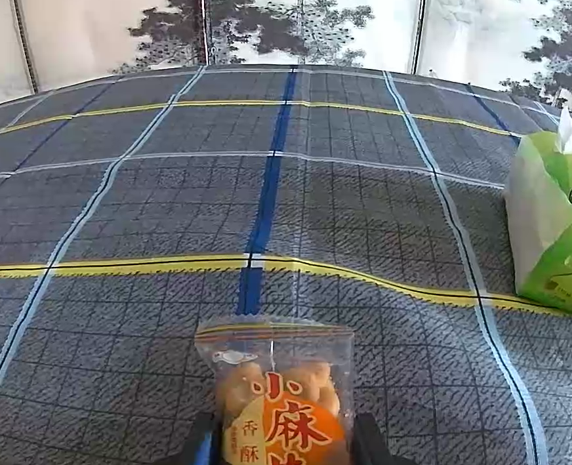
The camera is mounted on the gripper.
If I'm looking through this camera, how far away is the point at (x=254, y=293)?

6.5 inches

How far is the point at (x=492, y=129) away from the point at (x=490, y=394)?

11.3 inches

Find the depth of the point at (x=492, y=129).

13.2 inches

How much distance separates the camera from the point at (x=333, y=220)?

8.1 inches

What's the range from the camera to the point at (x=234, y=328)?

5.1 inches

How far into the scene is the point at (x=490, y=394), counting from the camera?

4.9 inches

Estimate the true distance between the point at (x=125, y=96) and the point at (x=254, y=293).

12.5 inches

